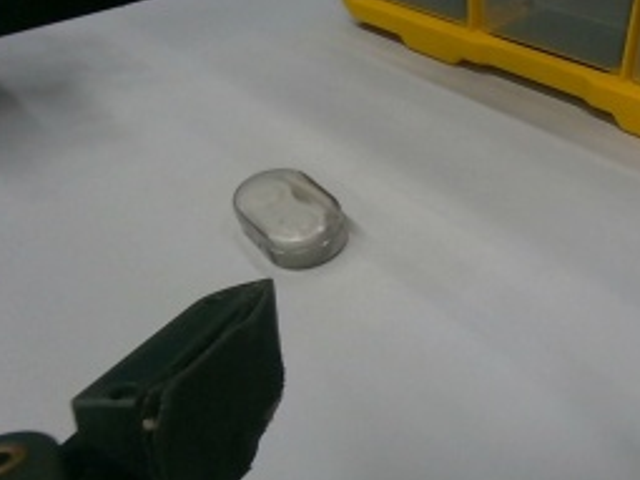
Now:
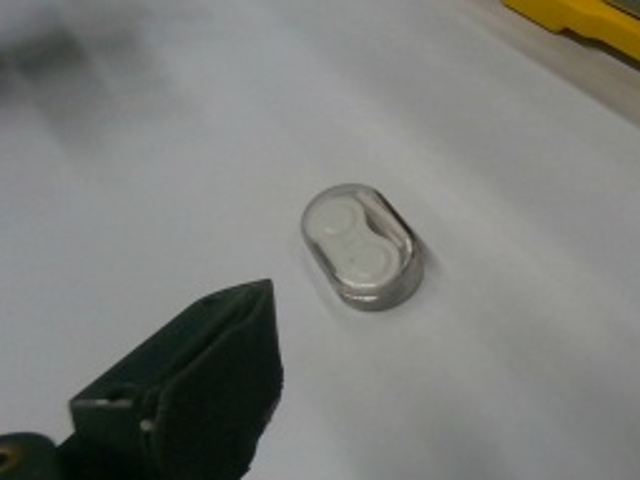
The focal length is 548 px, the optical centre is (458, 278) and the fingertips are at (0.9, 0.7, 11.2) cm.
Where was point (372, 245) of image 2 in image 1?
[299, 210]
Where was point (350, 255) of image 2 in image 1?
[279, 218]
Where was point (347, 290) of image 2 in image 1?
[277, 246]
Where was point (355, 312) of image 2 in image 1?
[284, 271]
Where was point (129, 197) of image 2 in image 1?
[64, 203]
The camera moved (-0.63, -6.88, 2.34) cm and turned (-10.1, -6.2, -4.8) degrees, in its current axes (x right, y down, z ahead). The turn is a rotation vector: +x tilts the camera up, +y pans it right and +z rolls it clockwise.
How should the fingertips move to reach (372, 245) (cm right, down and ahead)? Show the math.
In image 1: (299, 210)
Lens distortion: small
With the camera's turn undone = (299, 210) rotated by (10.1, 6.2, 4.8) degrees = (367, 101)
Disparity in y = 101 − 245 = -144 px
Pixels from centre = 101 − 278 = -177 px
Depth = (focal length × move down − pixels from centre × move ahead) / disparity = (548 × (-6.88) − (-177) × 2.34) / (-144) = (-3770.24 − (-414.18)) / (-144) = -3356.06 / (-144) = 23.3 cm
Right of the camera = (x − centre x) × depth / focal length = (372 − 458) × 23.3 / 548 = -3.7 cm
Down from the camera = (y − centre y) × depth / focal length = (245 − 278) × 23.3 / 548 = -1.4 cm
Offset = (right, down, depth) − fingertips = (-3.7, -1.4, 23.3) − (0.9, 0.7, 11.2) = (-4.6, -2.1, 12.1) cm
Would closing now pinch that exact spot? no
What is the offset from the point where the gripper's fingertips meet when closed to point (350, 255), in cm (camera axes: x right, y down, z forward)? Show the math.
In image 1: (279, 218)
Lens distortion: small
With the camera's turn undone = (279, 218) rotated by (10.1, 6.2, 4.8) degrees = (347, 108)
Disparity in y = 108 − 255 = -147 px
Pixels from centre = 108 − 278 = -170 px
Depth = (focal length × move down − pixels from centre × move ahead) / disparity = (548 × (-6.88) − (-170) × 2.34) / (-147) = (-3770.24 − (-397.8)) / (-147) = -3372.44 / (-147) = 22.9 cm
Right of the camera = (x − centre x) × depth / focal length = (350 − 458) × 22.9 / 548 = -4.5 cm
Down from the camera = (y − centre y) × depth / focal length = (255 − 278) × 22.9 / 548 = -1.0 cm
Offset = (right, down, depth) − fingertips = (-4.5, -1.0, 22.9) − (0.9, 0.7, 11.2) = (-5.4, -1.7, 11.7) cm
Would closing now pinch that exact spot? no
